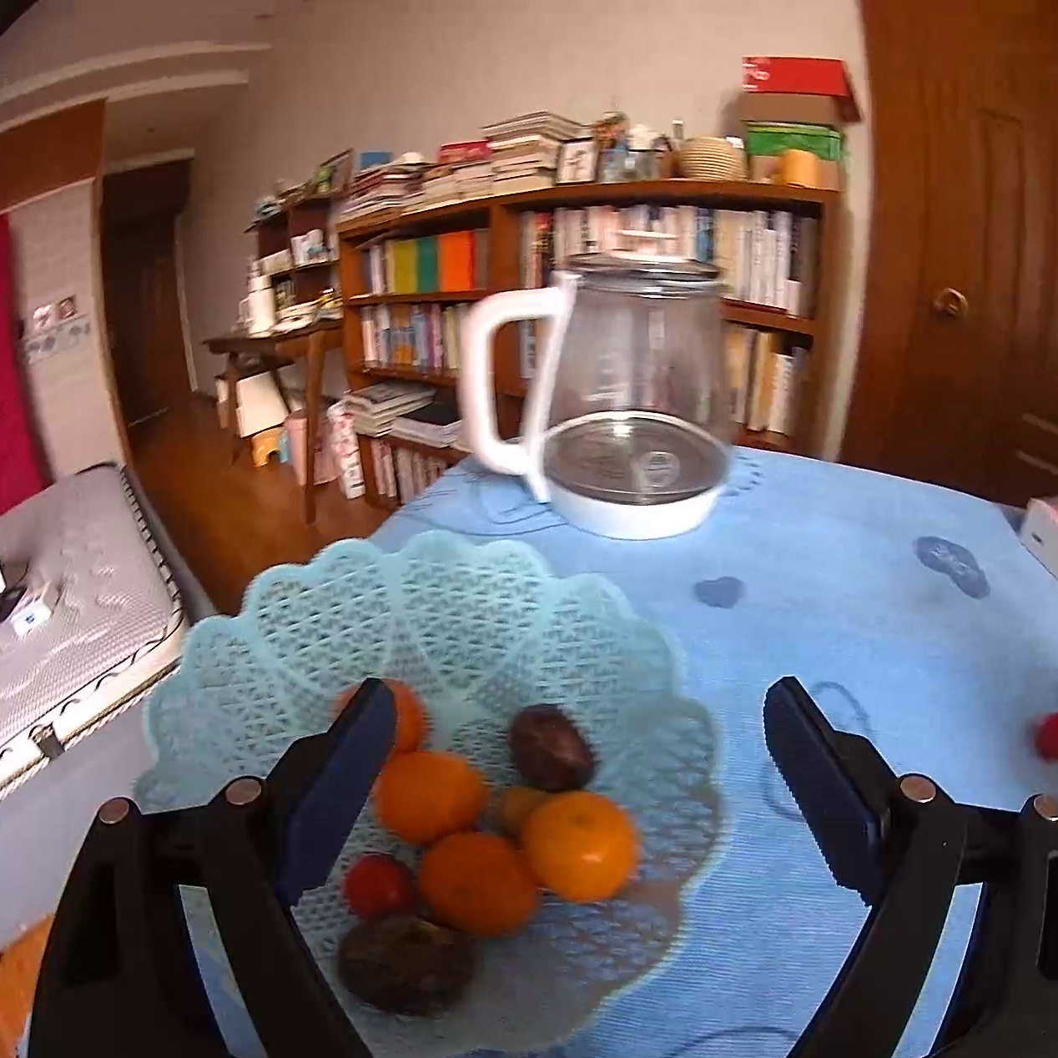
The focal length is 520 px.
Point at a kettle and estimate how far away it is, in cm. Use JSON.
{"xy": [625, 442], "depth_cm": 32.3}
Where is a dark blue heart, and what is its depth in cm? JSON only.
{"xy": [717, 592], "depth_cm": 30.1}
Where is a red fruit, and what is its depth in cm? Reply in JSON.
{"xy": [380, 887], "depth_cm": 13.5}
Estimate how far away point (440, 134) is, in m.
1.327
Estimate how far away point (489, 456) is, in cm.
36.0
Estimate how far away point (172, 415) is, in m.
3.484
